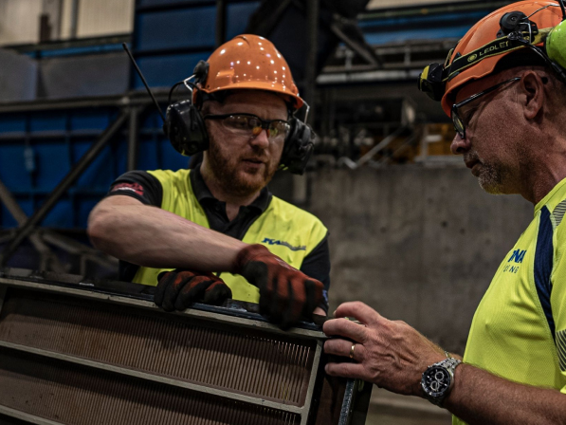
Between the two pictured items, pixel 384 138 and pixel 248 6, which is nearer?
pixel 248 6

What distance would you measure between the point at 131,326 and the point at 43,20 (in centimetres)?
2055

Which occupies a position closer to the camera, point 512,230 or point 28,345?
point 28,345

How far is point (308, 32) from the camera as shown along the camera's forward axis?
870cm

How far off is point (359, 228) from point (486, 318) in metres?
8.49

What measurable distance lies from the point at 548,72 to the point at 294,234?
3.99ft

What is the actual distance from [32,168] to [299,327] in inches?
365

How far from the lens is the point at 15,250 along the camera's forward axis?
10094mm

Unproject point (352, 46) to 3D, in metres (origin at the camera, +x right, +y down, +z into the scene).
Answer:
(1.03, -2.45, 10.00)

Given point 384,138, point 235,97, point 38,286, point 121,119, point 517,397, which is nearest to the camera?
point 517,397

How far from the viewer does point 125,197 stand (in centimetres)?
220

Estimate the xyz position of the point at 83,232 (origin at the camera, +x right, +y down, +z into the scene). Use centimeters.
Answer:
(-289, 31, 972)

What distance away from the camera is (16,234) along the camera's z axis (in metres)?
9.75

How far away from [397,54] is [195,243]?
12908 millimetres

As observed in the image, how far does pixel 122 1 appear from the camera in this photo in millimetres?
19898

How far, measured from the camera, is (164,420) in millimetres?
1698

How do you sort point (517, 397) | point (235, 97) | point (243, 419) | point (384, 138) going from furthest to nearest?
point (384, 138), point (235, 97), point (243, 419), point (517, 397)

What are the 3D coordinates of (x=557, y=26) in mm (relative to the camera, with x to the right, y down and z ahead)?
(581, -391, 1417)

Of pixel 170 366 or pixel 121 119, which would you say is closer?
pixel 170 366

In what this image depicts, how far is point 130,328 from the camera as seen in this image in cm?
183

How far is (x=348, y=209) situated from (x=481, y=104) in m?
8.38

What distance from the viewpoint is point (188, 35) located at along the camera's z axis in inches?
392

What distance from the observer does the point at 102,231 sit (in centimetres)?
204
